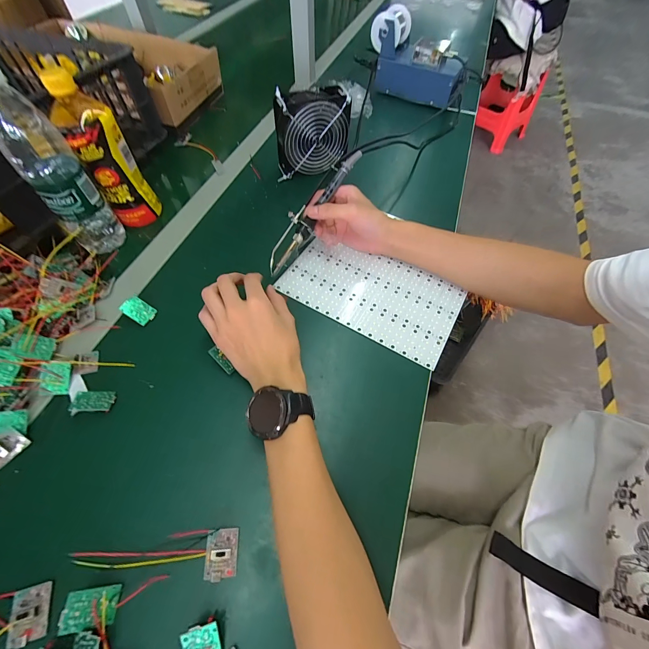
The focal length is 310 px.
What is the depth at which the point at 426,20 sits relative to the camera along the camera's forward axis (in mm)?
1244

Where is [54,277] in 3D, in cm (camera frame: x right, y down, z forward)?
(-33.9, -5.8, 38.3)

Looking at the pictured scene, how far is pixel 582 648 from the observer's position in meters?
0.319

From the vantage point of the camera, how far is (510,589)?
1.119 feet

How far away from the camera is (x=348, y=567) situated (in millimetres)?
222

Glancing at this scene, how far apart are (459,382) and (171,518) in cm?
109.8

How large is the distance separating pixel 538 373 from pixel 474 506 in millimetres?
1048

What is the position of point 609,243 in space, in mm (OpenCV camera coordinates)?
(1593, -451, 1712)

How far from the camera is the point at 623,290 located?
0.319m

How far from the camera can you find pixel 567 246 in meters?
1.818

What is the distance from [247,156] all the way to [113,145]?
0.795 ft

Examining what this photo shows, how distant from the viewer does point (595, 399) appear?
114.4 centimetres

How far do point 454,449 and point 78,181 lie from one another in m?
0.618

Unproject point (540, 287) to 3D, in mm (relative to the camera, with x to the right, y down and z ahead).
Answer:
(275, -48, 389)

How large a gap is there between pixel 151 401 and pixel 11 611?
0.600 feet

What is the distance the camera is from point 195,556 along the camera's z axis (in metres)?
0.271

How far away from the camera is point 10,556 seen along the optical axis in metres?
0.262

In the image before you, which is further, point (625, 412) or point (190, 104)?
point (625, 412)

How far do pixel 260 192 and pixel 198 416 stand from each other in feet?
1.269

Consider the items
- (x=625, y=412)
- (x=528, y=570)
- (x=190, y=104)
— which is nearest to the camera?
(x=528, y=570)

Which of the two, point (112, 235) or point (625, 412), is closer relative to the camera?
point (112, 235)

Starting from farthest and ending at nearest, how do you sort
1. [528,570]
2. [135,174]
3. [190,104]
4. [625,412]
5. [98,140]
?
[625,412] → [190,104] → [135,174] → [98,140] → [528,570]

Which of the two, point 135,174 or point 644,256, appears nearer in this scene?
point 644,256
